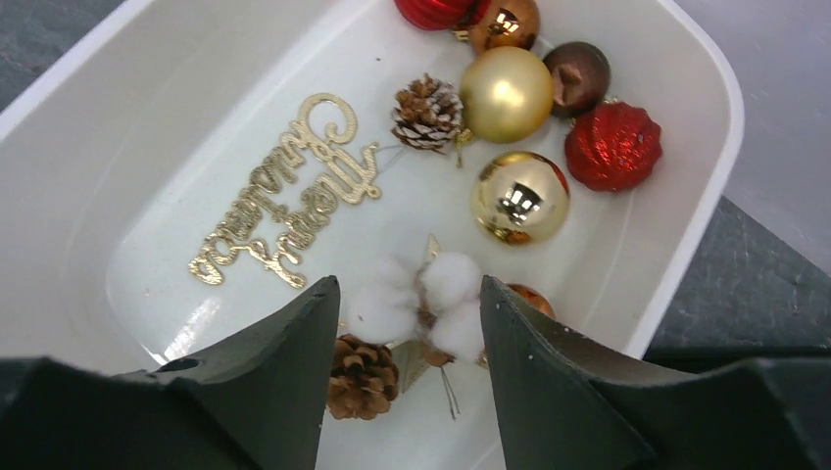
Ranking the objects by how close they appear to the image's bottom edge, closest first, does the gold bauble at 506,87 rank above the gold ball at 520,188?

no

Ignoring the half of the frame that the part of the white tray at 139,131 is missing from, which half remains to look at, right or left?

left

